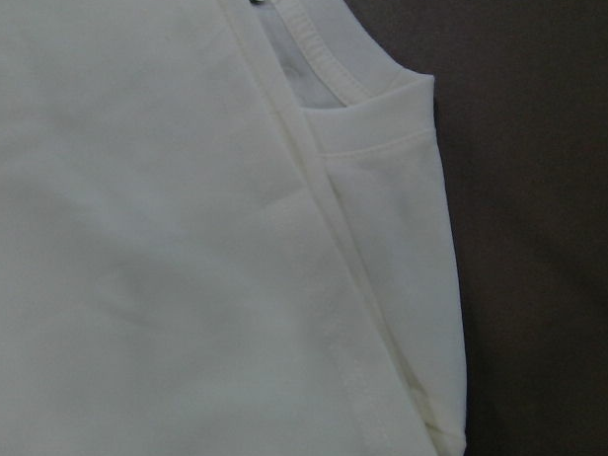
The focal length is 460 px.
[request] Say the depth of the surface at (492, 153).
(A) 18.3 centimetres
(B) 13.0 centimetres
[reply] A
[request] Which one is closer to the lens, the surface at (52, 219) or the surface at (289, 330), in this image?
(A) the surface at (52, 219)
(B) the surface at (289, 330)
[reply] B
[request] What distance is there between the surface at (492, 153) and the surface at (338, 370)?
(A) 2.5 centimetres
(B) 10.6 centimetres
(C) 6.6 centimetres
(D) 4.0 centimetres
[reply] B
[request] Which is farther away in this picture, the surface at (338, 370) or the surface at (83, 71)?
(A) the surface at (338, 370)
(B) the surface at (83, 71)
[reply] B
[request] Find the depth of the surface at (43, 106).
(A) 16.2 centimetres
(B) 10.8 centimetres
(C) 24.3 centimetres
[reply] C
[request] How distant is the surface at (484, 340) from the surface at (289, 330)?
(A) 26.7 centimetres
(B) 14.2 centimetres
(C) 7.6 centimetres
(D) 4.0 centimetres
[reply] C
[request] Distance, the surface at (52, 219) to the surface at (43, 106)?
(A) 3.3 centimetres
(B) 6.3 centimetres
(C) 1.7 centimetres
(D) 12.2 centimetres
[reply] B
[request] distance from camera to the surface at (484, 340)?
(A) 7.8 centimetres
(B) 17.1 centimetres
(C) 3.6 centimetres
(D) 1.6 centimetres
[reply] B
